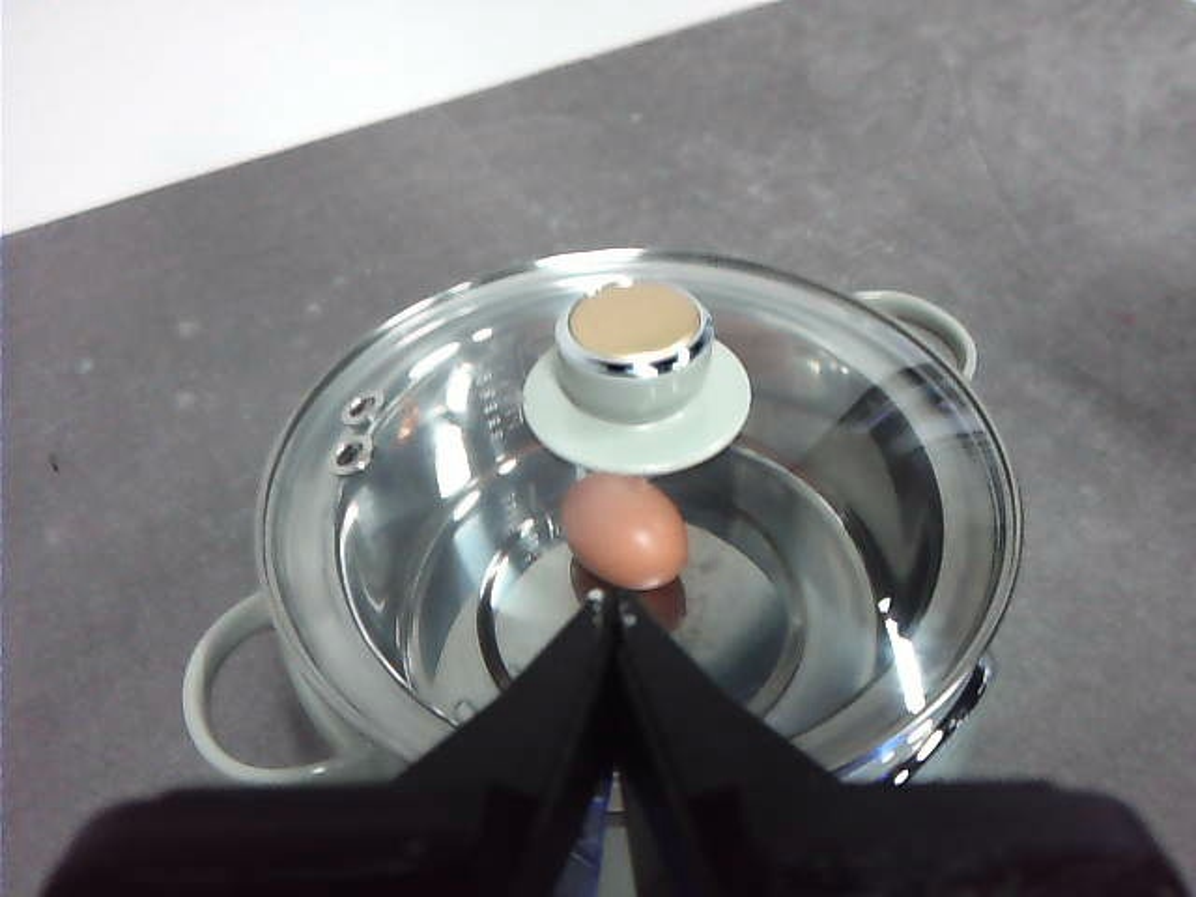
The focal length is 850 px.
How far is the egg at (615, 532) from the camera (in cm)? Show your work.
Physical size ≈ 4.2 cm
Opposite edges: (565, 532), (686, 532)
Apparent size = 686 - 565 = 121 px
Depth = focal length * physical size / apparent size = 850 * 4.2 / 121 = 29.5 cm
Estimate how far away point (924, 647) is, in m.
0.245
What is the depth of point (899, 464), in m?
0.309
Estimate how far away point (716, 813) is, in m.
0.063
